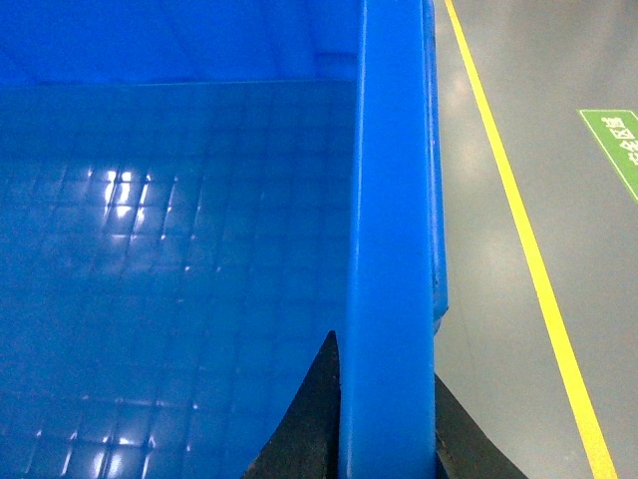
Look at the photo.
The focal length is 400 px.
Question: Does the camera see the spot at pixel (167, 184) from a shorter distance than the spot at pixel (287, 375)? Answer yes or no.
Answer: no

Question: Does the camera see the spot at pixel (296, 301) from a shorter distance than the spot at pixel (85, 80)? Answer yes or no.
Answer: yes

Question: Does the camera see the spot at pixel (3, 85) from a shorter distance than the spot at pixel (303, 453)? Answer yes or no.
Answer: no

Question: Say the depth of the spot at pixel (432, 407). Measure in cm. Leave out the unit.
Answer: 6.7

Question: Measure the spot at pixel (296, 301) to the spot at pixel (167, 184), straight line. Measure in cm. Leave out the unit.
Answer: 12.7

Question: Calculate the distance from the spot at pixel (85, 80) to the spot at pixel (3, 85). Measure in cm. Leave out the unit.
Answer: 5.3

